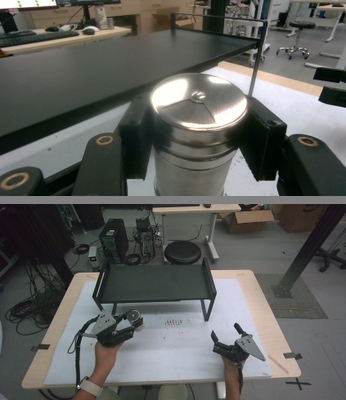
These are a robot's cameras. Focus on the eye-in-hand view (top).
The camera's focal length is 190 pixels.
Query: Less than 610 cm between the lens and the surface at (299, 16)? Answer in JSON.
Result: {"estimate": true}
Query: Which has the larger depth value, the surface at (231, 182) or the black keyboard at pixel (32, 37)? Answer in JSON.
Result: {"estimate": "black keyboard at pixel (32, 37)"}
Query: How much further away from here is the surface at (88, 20) than the surface at (66, 140), in cm? Answer in JSON.
Result: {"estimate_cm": 117.0}
Query: Tell me whether the surface at (62, 86) is closer to the camera than the surface at (198, 41). Answer in JSON.
Result: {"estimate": true}
Query: Measure how far the black keyboard at pixel (32, 37) and the surface at (299, 16) are from each other. (Unit: cm) Answer in JSON.
Result: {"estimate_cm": 526.7}
Query: Estimate the camera's range to the surface at (265, 89). (Unit: cm) Answer in JSON.
Result: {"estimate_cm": 49.2}
Query: Estimate the distance that separates the surface at (66, 140) and the surface at (62, 86). (Unit: cm) Answer in JSON.
Result: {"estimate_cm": 19.3}
